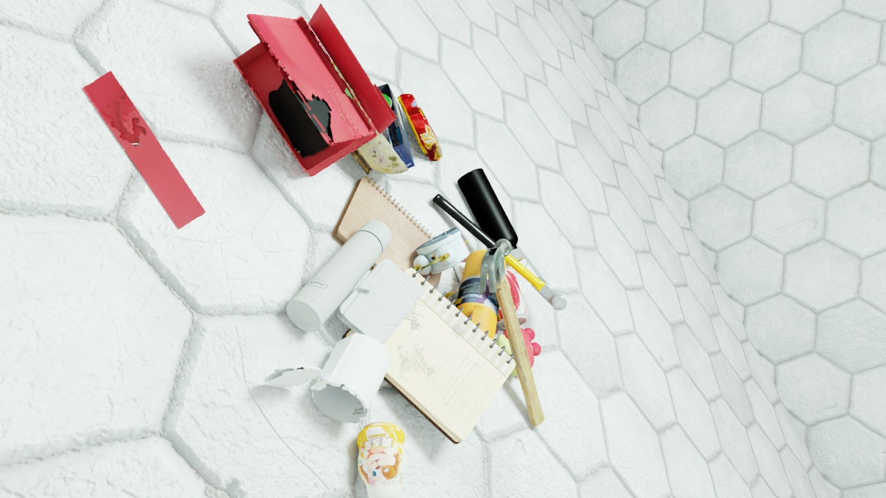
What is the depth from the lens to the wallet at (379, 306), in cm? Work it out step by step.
Opposite edges: (403, 272), (353, 330)
True size across the view ≈ 10.9 cm
Size in pixels = √((403 - 353)² + (330 - 272)²) = 77 px
Focal length ≈ 640 px
Distance from the camera = focal length × true size / size in pixels = 640 × 10.9 / 77 = 90.6 cm
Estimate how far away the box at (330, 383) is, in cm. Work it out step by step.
Opposite edges: (274, 371), (365, 417)
True size across the view ≈ 12.9 cm
Size in pixels = √((365 - 274)² + (417 - 371)²) = 102 px
Distance from the camera = focal length × true size / size in pixels = 640 × 12.9 / 102 = 80.9 cm
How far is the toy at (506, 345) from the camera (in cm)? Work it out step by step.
Opposite edges: (498, 333), (517, 376)
True size across the view ≈ 8.8 cm
Size in pixels = √((517 - 498)² + (376 - 333)²) = 47 px
Distance from the camera = focal length × true size / size in pixels = 640 × 8.8 / 47 = 119.8 cm
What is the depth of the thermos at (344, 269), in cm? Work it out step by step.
Opposite edges: (386, 224), (294, 326)
True size across the view ≈ 19.6 cm
Size in pixels = √((386 - 294)² + (326 - 224)²) = 137 px
Distance from the camera = focal length × true size / size in pixels = 640 × 19.6 / 137 = 91.6 cm
